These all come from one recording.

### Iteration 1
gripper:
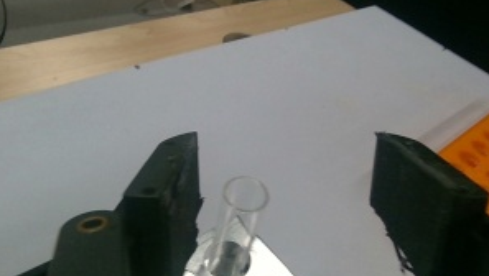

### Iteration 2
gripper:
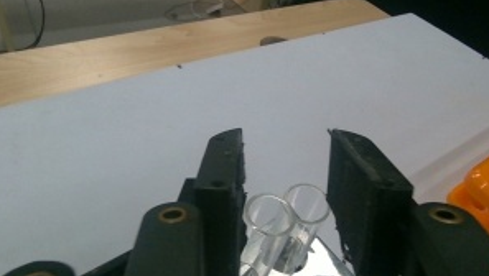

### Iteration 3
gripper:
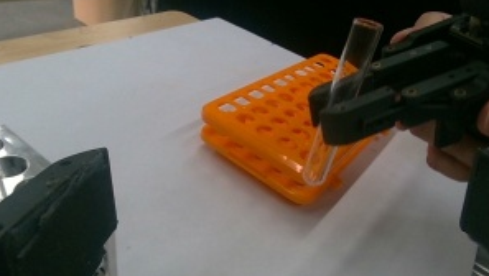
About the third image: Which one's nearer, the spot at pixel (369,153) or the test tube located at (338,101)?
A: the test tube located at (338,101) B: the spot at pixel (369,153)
A
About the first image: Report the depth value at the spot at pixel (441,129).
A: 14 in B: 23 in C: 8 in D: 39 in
A
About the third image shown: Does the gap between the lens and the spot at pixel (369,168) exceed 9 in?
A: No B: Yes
B
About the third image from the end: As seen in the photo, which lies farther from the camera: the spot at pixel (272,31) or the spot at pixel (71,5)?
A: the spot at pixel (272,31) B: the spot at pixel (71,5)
B
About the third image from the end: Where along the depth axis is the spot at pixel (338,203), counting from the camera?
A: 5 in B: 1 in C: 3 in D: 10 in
D
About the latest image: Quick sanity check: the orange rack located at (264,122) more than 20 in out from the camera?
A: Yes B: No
B
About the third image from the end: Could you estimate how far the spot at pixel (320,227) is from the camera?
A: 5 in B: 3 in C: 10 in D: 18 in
C
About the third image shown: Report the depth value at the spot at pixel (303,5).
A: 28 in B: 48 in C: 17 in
B
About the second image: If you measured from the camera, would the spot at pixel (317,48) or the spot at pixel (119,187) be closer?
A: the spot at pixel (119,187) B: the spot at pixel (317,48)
A
